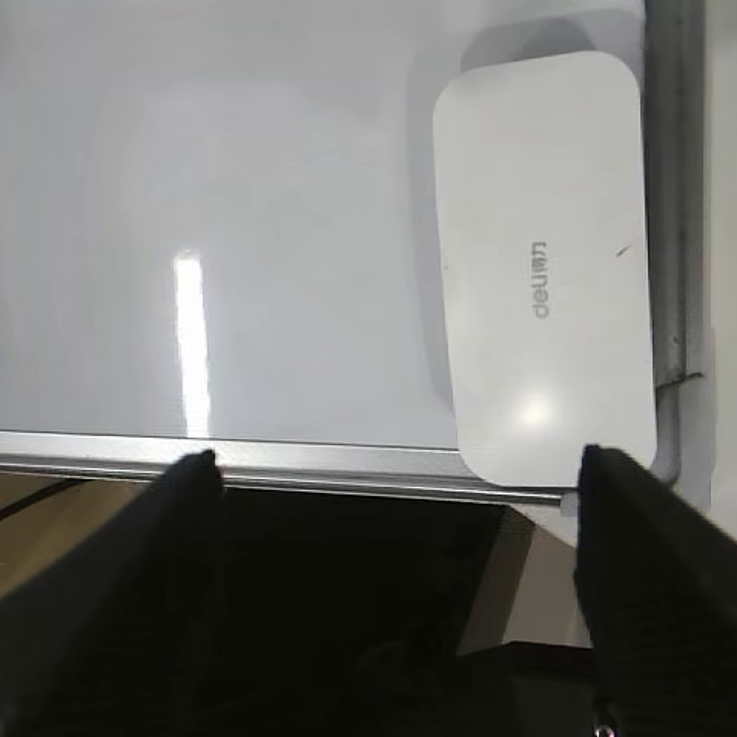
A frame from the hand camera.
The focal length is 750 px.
How far is the eraser located at (545, 261) from my fingertips?

The eraser located at (545, 261) is 5.1 inches away.

